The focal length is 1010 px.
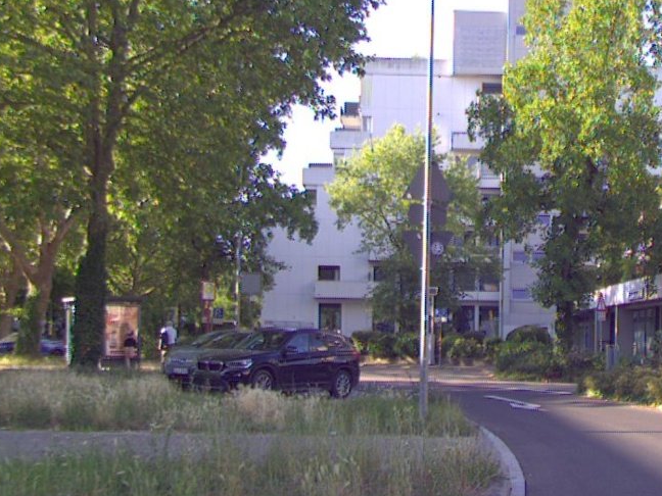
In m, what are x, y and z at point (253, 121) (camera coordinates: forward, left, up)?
(26.12, 1.84, 3.00)

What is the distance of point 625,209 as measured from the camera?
131 feet

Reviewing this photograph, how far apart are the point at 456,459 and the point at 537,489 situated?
851mm

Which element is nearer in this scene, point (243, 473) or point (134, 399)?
point (243, 473)

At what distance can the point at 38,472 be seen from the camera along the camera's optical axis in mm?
8454

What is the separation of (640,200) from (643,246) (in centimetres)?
806

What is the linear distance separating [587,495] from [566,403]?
1203cm

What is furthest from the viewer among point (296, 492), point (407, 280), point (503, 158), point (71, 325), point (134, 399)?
point (407, 280)

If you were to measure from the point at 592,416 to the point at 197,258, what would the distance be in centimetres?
4784

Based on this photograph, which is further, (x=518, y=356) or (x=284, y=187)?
(x=284, y=187)

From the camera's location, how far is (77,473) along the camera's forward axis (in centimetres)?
835

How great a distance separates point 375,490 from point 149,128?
22.2 metres

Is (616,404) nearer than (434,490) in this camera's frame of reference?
No

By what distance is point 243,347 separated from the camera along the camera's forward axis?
22.6m

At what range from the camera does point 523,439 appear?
13.9 meters

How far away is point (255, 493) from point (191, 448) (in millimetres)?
1282

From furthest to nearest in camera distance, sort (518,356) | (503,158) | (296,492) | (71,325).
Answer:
(518,356) → (503,158) → (71,325) → (296,492)

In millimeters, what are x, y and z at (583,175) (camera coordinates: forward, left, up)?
(39679, -10056, 2820)

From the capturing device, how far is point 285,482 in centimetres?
879

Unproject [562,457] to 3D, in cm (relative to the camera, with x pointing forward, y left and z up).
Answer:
(1182, -278, -242)

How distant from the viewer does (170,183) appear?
2896 cm

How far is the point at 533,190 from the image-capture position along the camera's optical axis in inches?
1527

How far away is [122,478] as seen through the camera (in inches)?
340
